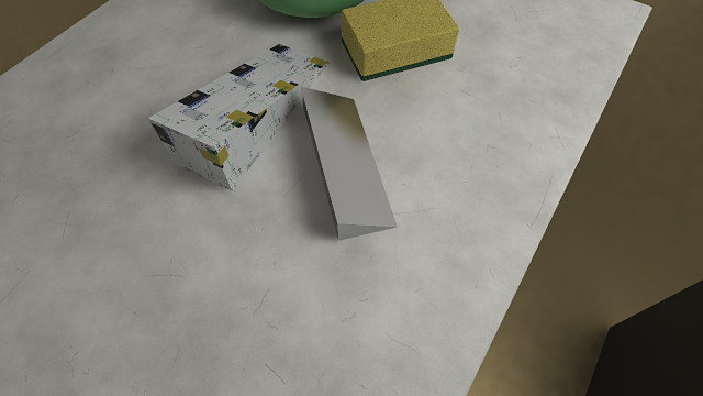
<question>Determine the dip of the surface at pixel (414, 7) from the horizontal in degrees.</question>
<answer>0</answer>
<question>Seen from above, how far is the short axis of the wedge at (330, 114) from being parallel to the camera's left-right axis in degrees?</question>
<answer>14</answer>
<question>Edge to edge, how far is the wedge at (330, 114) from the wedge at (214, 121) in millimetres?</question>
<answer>8</answer>
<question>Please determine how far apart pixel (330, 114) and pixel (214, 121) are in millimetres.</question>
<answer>105</answer>
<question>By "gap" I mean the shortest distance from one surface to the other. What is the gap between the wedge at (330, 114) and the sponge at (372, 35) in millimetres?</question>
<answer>25</answer>
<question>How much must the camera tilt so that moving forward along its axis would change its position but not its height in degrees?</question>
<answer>60</answer>
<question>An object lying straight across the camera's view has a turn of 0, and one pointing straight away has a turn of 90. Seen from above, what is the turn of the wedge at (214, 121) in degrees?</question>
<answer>63</answer>
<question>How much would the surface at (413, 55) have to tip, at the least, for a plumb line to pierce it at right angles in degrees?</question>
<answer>90</answer>
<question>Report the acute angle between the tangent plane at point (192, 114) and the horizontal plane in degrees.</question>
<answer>20</answer>
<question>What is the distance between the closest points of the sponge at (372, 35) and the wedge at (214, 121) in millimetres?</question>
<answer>22</answer>
